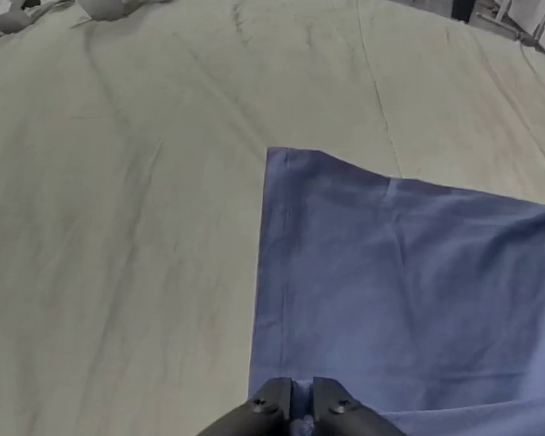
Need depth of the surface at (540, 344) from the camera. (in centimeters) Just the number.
18.0
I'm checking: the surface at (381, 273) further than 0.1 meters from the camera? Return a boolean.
true
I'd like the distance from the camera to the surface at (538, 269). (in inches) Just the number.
8.6
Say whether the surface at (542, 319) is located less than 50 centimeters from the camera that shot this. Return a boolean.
true
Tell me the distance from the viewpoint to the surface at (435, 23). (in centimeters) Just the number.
63.1
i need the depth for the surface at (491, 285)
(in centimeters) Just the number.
20.9
